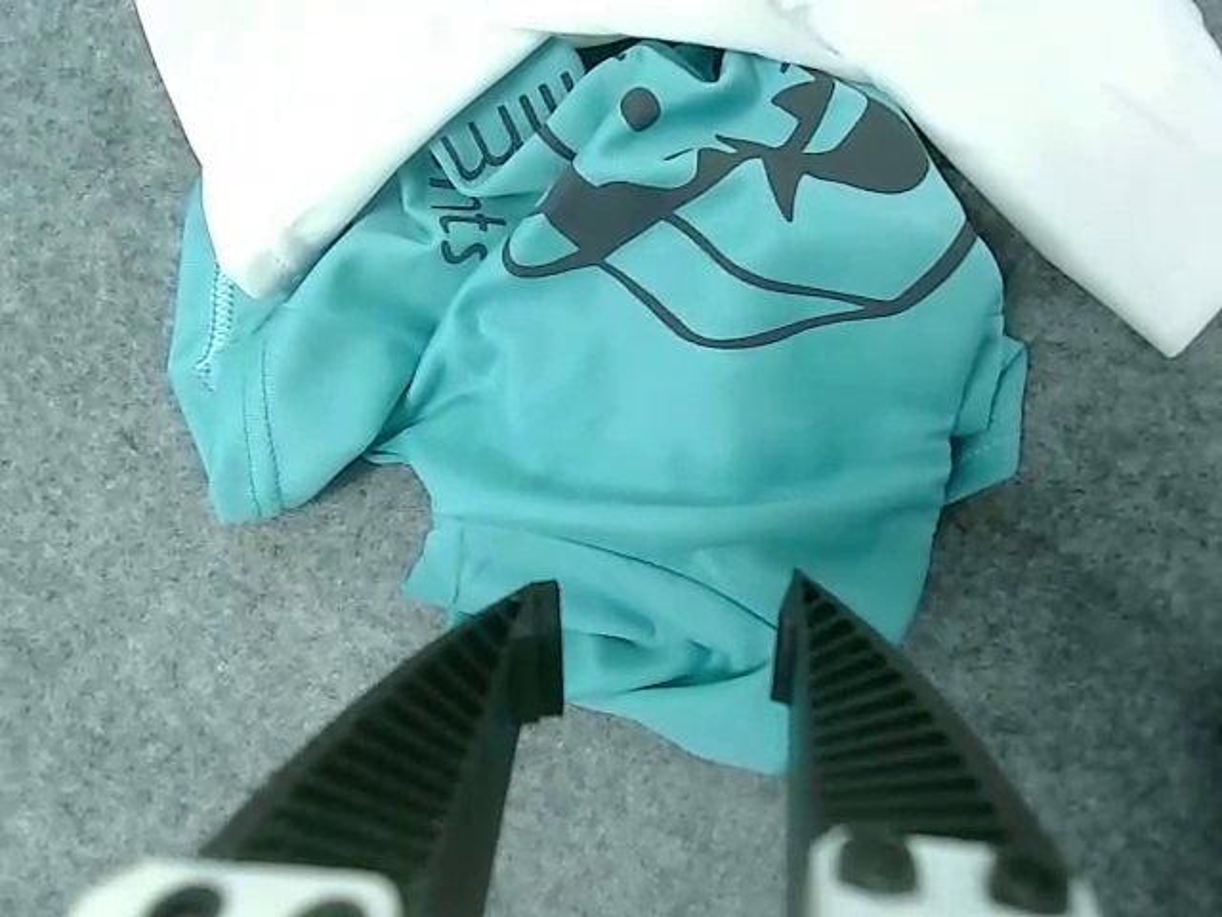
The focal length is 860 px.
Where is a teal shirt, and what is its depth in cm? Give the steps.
Position in the image: (669, 319)
Edge pixels: (455, 618), (749, 55)
Span in pixels = √((749 − 455)² + (618 − 55)²) = 635 px
True span ≈ 15.9 cm
Depth = focal length × true span ÷ span in pixels = 860 × 15.9 ÷ 635 = 21.5 cm
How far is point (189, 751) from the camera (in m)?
0.256
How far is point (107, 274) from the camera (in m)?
0.267
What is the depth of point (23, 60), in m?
0.274
